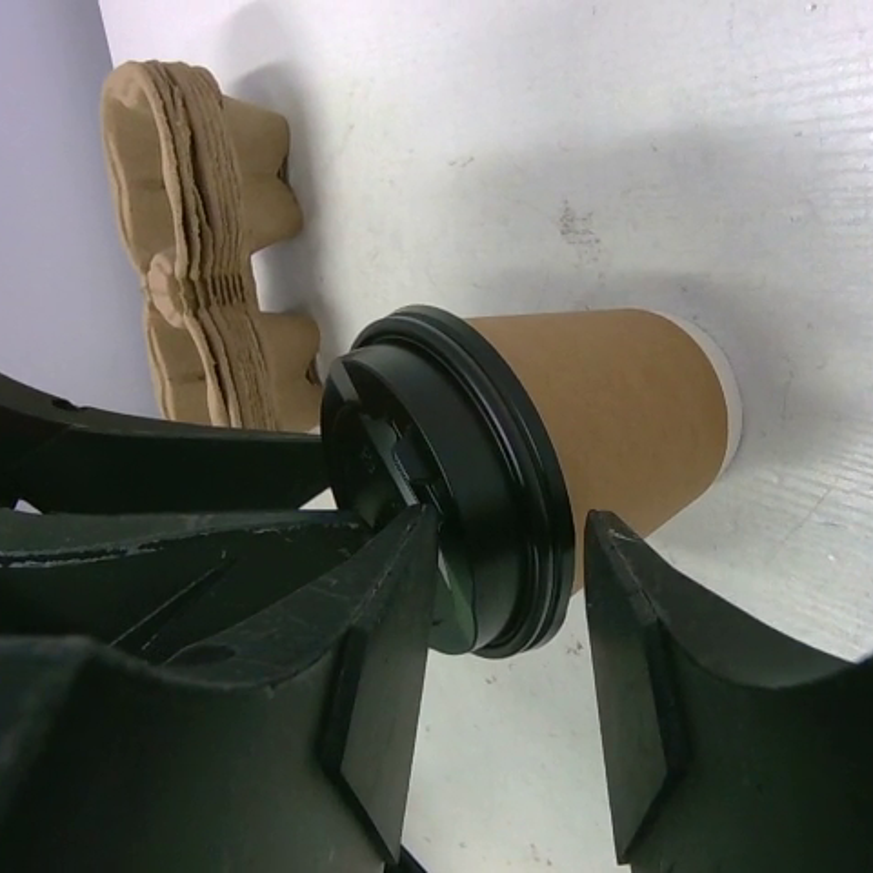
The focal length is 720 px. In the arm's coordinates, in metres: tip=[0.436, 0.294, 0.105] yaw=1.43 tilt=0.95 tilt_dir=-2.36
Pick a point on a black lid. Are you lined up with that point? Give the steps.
Black lid: at (430, 419)
Going straight down, the gripper lands at: (507, 524)
Offset right in the image ≈ -0.016 m
Offset up in the image ≈ 0.021 m
Image right, in the arm's axes = (cos(yaw), sin(yaw)) = (cos(1.43), sin(1.43)) = (0.140, 0.990)
Image up, in the arm's axes = (-sin(yaw), cos(yaw)) = (-0.990, 0.140)
Move = offset right × image right + offset up × image up = -0.016 × (0.140, 0.990) + 0.021 × (-0.990, 0.140) = (-0.023, -0.013) m
Goal = tip + move = (0.436, 0.294) + (-0.023, -0.013) = (0.413, 0.281) m
Length of the move = √((-0.023)² + (-0.013)²) = 0.026 m
Lined up (within 0.02 m)? 0.026 ≥ 0.02, so no
